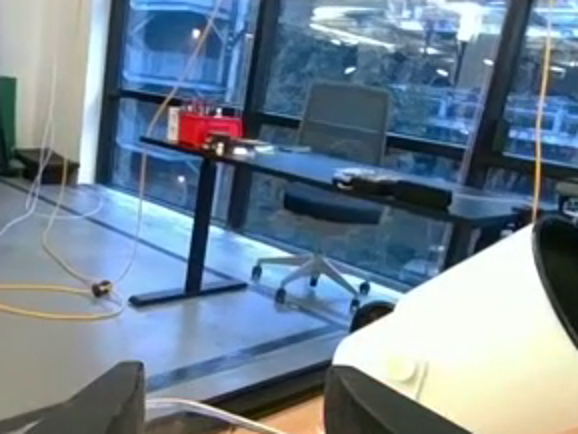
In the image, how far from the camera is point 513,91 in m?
3.617

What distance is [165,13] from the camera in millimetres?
4784

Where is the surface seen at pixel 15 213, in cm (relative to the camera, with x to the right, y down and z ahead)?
(-181.4, -3.7, 408.0)

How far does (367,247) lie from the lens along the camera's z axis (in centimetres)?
402.2

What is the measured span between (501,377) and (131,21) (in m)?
5.058

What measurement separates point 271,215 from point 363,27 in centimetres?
128.1

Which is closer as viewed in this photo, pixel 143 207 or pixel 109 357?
pixel 109 357

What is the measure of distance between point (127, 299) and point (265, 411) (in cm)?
260.6

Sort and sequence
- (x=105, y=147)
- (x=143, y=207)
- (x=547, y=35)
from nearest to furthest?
(x=547, y=35) < (x=143, y=207) < (x=105, y=147)

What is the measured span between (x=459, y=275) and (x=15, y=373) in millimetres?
2077

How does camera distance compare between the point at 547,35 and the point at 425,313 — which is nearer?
the point at 425,313

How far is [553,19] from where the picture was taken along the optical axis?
11.553 ft

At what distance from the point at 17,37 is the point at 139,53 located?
94.8 centimetres

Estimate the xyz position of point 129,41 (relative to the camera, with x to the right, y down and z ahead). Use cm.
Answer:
(-124.3, -135.5, 498.7)

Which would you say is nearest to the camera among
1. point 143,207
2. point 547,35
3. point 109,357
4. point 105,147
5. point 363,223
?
point 109,357

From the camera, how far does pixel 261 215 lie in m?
4.465

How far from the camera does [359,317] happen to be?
73.7cm

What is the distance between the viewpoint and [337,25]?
4.109 meters

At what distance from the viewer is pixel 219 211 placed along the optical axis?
4.650 m

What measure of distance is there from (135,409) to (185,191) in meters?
4.716

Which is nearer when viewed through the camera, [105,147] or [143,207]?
[143,207]

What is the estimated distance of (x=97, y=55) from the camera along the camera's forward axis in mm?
4892

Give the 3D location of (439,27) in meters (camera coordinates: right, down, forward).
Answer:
(0.777, -1.013, 3.795)
